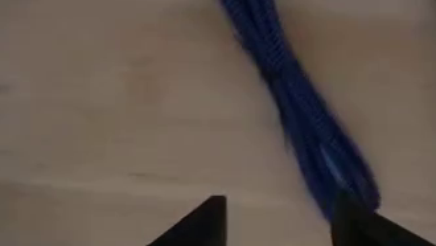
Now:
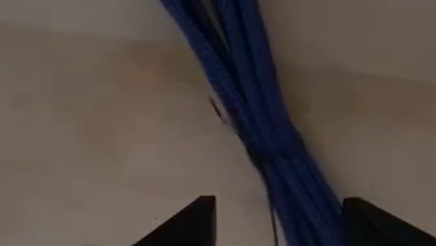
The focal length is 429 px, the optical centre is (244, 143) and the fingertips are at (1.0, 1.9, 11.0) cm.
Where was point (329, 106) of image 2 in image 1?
[316, 39]
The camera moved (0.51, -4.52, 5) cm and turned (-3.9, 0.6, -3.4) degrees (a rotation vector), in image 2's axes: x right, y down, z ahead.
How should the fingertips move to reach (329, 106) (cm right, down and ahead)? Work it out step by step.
Same point in image 1: (316, 39)
Lens distortion: small
Corrected for the turn = (316, 39) rotated by (3.9, -0.6, 3.4) degrees = (320, 12)
Disparity in y = 12 - 106 = -94 px
Pixels from centre = 12 - 143 = -131 px
Depth = (focal length × move down - pixels from centre × move ahead) / disparity = (429 × (-4.52) - (-131) × 5) / (-94) = (-1939.08 - (-655)) / (-94) = -1284.08 / (-94) = 13.7 cm
Right of the camera = (x - centre x) × depth / focal length = (329 - 244) × 13.7 / 429 = 2.7 cm
Down from the camera = (y - centre y) × depth / focal length = (106 - 143) × 13.7 / 429 = -1.2 cm
From the fingertips = (right, down, depth) - fingertips = (2.7, -1.2, 13.7) - (1.0, 1.9, 11.0) = (1.7, -3.1, 2.7) cm
Is that point where the fingertips would close? no
